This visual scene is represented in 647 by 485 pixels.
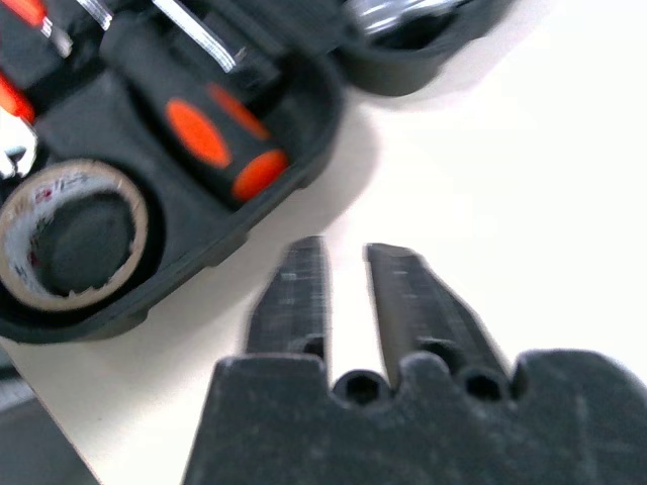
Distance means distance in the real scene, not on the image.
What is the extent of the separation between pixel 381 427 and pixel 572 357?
0.105 ft

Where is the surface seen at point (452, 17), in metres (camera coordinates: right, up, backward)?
(0.055, 0.092, -0.167)

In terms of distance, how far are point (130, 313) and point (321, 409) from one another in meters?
0.103

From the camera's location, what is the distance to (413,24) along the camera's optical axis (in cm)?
16.8

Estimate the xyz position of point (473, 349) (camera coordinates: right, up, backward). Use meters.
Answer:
(0.026, -0.018, -0.068)

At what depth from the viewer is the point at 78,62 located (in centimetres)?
17.4

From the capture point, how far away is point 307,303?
2.90 inches

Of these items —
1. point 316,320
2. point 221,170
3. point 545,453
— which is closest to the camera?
point 545,453

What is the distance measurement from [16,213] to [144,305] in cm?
7.0

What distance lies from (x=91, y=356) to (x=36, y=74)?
0.121 meters

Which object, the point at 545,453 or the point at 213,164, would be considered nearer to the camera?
the point at 545,453

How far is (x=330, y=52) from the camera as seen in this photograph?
163mm

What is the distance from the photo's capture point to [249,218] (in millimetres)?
137

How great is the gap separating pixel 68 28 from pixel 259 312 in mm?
175

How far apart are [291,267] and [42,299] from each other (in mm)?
110

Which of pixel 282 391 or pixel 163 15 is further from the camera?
pixel 163 15

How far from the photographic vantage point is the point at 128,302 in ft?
0.432

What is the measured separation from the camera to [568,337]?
0.473 ft

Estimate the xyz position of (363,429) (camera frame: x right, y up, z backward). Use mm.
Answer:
(5, -23, -49)

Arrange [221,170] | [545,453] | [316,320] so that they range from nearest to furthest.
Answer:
[545,453] < [316,320] < [221,170]

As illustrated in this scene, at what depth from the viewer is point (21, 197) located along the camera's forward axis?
154 mm

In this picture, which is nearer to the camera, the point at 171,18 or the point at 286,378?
the point at 286,378

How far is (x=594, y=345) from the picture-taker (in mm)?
143
